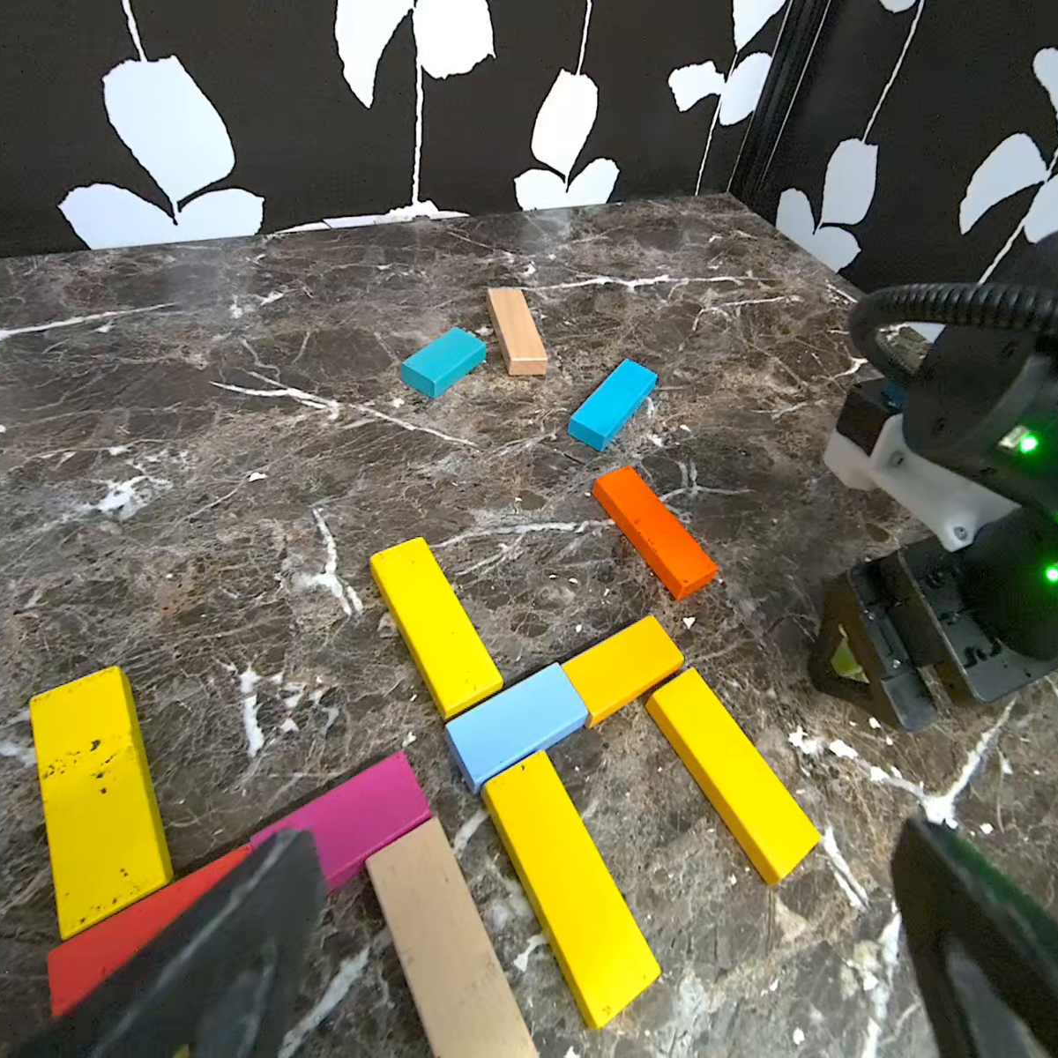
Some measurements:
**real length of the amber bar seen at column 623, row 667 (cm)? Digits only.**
5.7

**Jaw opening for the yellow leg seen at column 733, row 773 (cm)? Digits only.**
3.3

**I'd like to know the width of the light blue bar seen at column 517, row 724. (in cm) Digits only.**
3.0

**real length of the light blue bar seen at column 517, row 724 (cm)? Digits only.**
6.0

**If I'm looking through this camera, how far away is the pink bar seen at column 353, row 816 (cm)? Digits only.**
23.3

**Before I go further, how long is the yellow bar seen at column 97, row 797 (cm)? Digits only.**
8.7

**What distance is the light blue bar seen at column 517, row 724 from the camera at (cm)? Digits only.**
26.9

